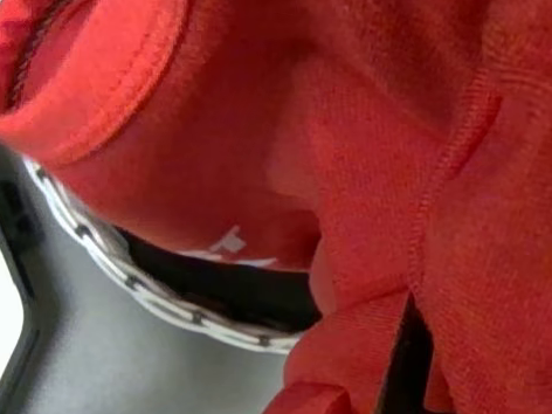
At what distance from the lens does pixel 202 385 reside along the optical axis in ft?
2.534

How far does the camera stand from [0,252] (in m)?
0.571

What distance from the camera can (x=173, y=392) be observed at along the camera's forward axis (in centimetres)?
77.3

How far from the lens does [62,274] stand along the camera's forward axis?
79.1cm

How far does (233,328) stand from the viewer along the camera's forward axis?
476 millimetres

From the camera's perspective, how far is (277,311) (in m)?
0.502
